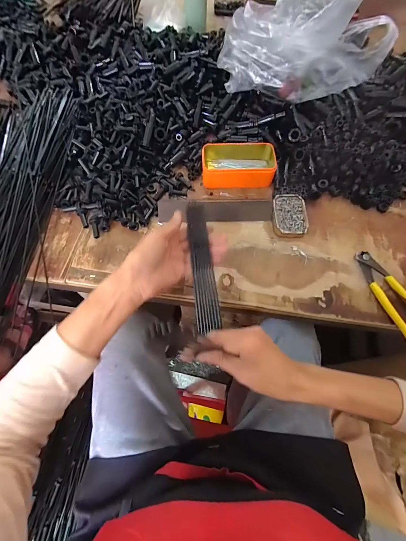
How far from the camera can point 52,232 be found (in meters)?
0.477

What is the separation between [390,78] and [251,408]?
0.826 m

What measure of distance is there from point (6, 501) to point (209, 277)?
1.005 ft

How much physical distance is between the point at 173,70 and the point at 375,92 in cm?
45.5

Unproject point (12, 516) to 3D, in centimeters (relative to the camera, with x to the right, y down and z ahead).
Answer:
(-16.5, 21.3, 22.0)

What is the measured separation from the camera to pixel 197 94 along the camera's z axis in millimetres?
594

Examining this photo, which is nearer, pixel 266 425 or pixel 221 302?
pixel 221 302

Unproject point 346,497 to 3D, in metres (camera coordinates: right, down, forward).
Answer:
(0.245, 0.388, 0.434)

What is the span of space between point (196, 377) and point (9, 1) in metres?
1.371

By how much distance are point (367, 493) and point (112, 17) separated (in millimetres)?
1648

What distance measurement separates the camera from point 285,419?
469 mm

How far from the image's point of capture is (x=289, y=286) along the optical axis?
1.459ft

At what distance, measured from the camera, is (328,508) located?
0.430 metres

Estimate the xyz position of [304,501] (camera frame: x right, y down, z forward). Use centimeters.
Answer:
(17.6, 40.2, 44.2)

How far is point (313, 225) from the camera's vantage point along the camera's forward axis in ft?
1.611

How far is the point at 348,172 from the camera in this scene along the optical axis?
0.495m

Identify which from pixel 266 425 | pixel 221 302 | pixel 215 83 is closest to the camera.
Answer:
pixel 221 302

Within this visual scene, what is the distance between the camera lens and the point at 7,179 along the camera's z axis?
0.478m

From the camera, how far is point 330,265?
0.460m

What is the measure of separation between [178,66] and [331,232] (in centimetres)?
51.7

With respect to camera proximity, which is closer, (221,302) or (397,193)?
(221,302)

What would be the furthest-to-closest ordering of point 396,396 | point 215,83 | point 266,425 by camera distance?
point 215,83 > point 266,425 > point 396,396
